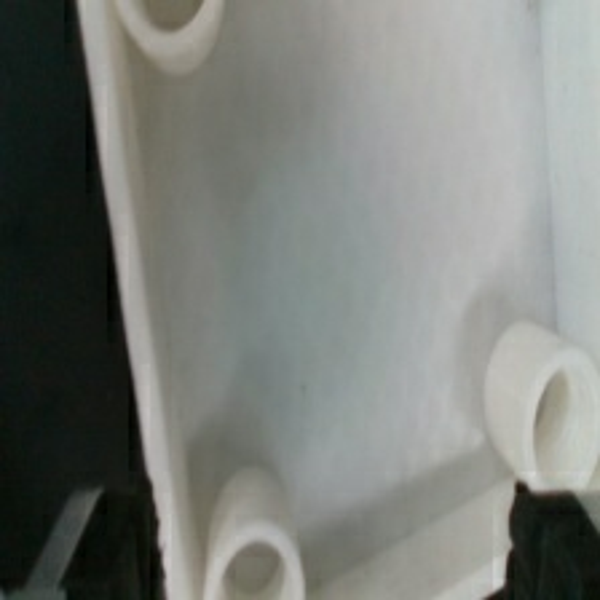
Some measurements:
**Question:** Please determine how far apart the spot at pixel 464,526 and the spot at pixel 304,175 are. Report lengths in centimeters.
**Answer:** Going straight from the spot at pixel 464,526 to the spot at pixel 304,175 covers 10.5 cm.

**Question:** What is the Euclidean distance between the spot at pixel 413,405 and the spot at pixel 346,151? Report lengths in centimeters.
**Answer:** The spot at pixel 413,405 and the spot at pixel 346,151 sit about 6.4 cm from each other.

**Question:** How far is it from the spot at pixel 261,510 over to the spot at pixel 354,298? Report lengths in centimeters.
**Answer:** The distance of the spot at pixel 261,510 from the spot at pixel 354,298 is about 5.7 cm.

**Question:** what is distance of the spot at pixel 464,526 to the camera
Report lengths in centimeters.
**Answer:** Seen from the camera, the spot at pixel 464,526 lies at a depth of 17.6 cm.

**Question:** Can you tell how far the spot at pixel 354,298 is from the camera? Report lengths in centimeters.
**Answer:** The spot at pixel 354,298 is at a depth of 16.5 cm.

**Question:** distance from camera to the spot at pixel 346,151? Report lengths in centimeters.
**Answer:** Along the camera's viewing axis, the spot at pixel 346,151 is 16.0 cm out.

